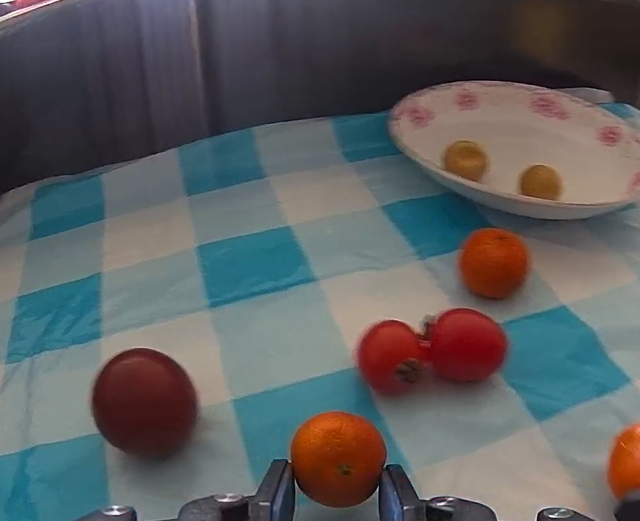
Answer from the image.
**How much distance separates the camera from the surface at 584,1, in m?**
Around 0.366 meters.

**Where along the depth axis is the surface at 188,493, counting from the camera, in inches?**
Around 6.6 inches.

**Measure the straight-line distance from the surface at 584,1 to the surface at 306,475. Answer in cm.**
Around 43.6 centimeters.

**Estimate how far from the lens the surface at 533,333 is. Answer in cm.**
Around 21.9 centimeters.

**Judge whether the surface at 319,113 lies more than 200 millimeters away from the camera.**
Yes.

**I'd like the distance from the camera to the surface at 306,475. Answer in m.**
Around 0.132 meters.

